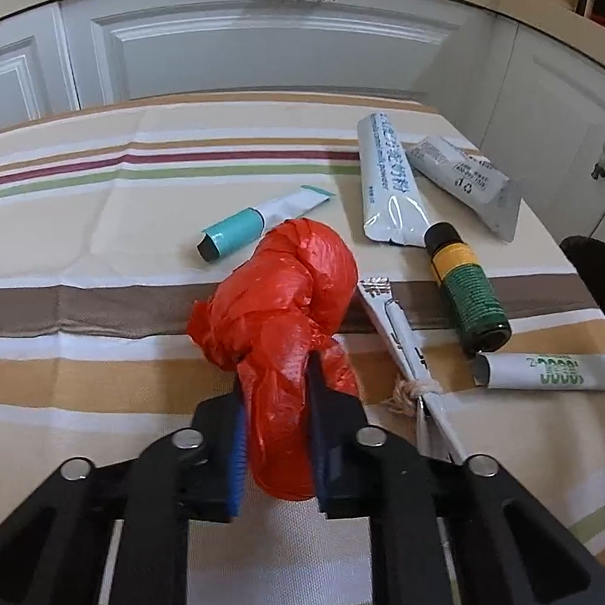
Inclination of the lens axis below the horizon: 52°
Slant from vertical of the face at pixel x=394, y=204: 71°
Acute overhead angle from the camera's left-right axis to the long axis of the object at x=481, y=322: 80°
